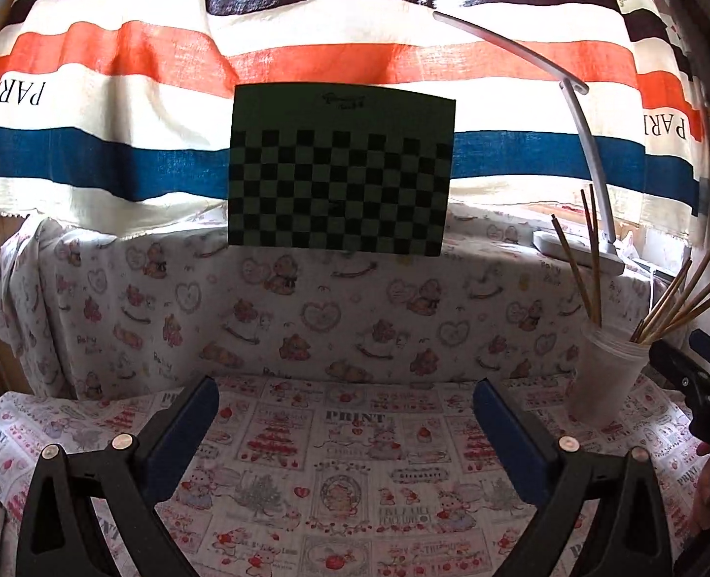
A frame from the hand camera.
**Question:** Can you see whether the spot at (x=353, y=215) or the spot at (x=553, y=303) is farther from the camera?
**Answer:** the spot at (x=553, y=303)

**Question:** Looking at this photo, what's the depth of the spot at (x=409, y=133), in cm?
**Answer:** around 20.4 centimeters

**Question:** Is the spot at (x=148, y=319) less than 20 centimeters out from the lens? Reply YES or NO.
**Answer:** NO

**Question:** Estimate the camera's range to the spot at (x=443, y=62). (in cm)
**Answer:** around 31.5 centimeters

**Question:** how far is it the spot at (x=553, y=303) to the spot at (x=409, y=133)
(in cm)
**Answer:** around 24.2 centimeters

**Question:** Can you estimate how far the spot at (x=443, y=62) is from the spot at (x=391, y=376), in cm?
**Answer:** around 40.6 centimeters

